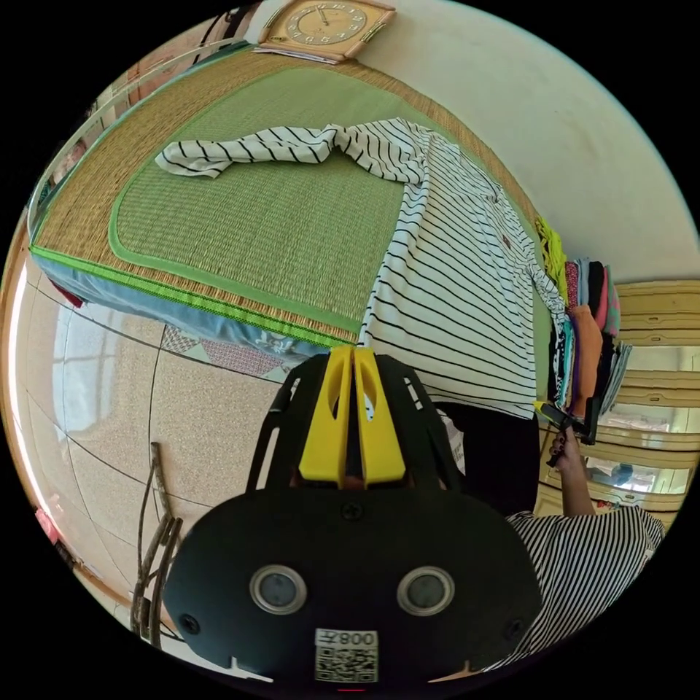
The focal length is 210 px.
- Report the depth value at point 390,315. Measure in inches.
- roughly 10.9 in
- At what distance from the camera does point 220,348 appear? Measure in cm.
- roughly 69.6 cm
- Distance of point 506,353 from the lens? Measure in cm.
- roughly 41.9 cm
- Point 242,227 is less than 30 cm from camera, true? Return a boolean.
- true
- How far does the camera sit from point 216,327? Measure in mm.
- roughly 235 mm
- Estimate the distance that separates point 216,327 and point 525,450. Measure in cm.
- roughly 80.3 cm
